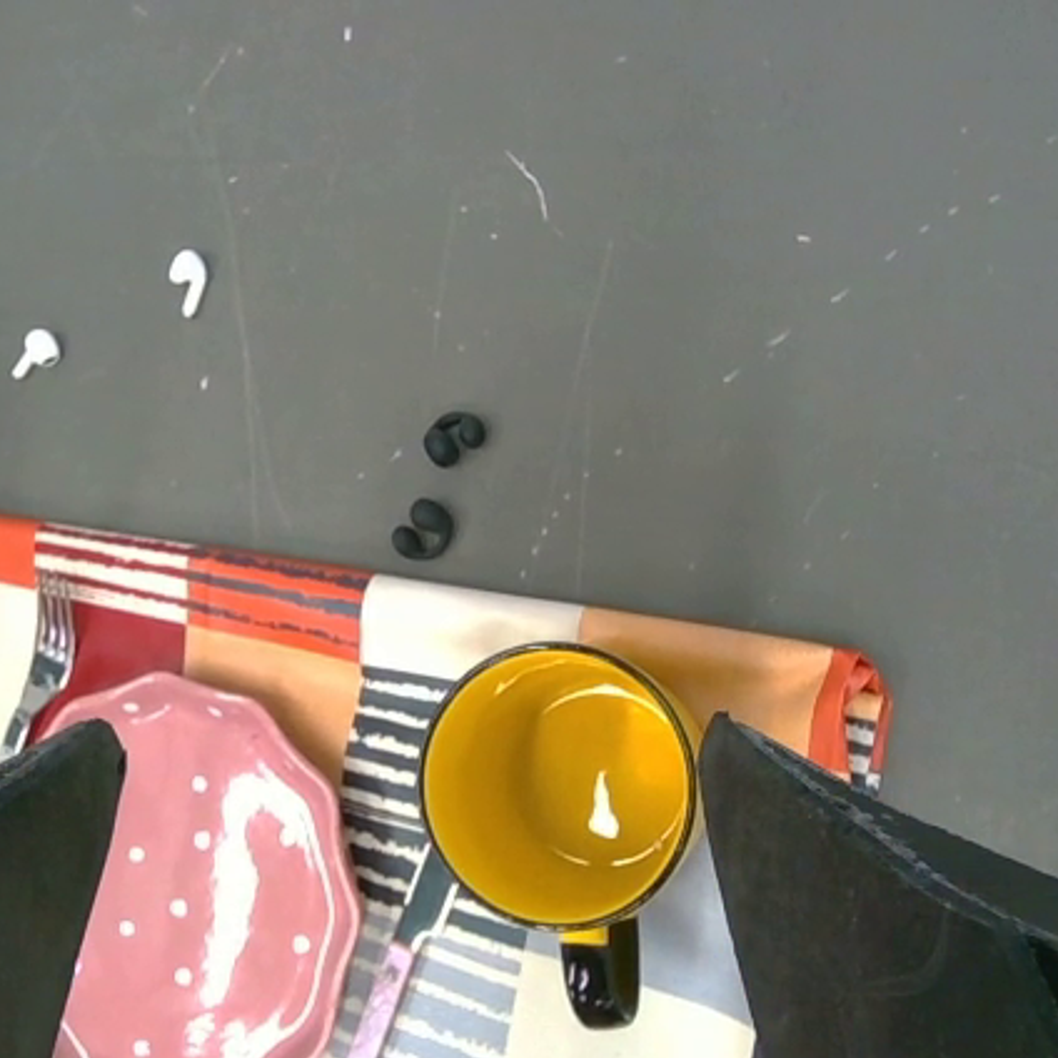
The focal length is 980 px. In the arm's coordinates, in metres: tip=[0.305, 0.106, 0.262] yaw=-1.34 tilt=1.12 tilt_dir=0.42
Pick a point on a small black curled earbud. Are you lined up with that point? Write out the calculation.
Small black curled earbud: pixel (420, 542)
Where the gripper would land, going straight down: (639, 784)
Error right in the image ≈ -0.090 m
Error up in the image ≈ 0.102 m
Image right, in the arm's axes = (cos(yaw), sin(yaw)) = (cos(-1.34), sin(-1.34)) = (0.229, -0.973)
Image up, in the arm's axes = (-sin(yaw), cos(yaw)) = (0.973, 0.229)
Move = error right × image right + error up × image up = -0.090 × (0.229, -0.973) + 0.102 × (0.973, 0.229) = (0.079, 0.111) m
Goal = tip + move = (0.305, 0.106) + (0.079, 0.111) = (0.384, 0.217) m
Length of the move = √(0.079² + 0.111²) = 0.136 m
Lined up (within 0.02 m)? 0.136 ≥ 0.02, so no
